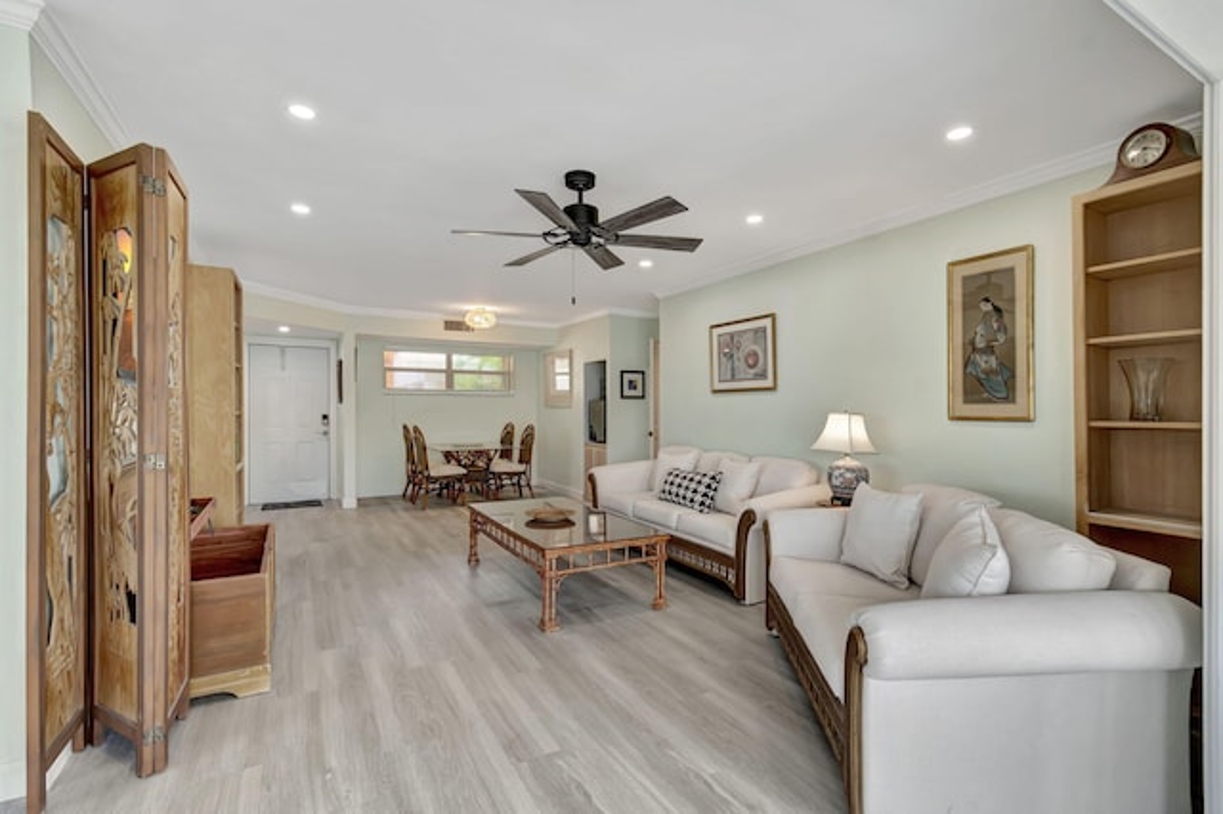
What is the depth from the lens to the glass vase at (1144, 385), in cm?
265.4
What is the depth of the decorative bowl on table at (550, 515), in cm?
404.7
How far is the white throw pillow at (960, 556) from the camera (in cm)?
190.2
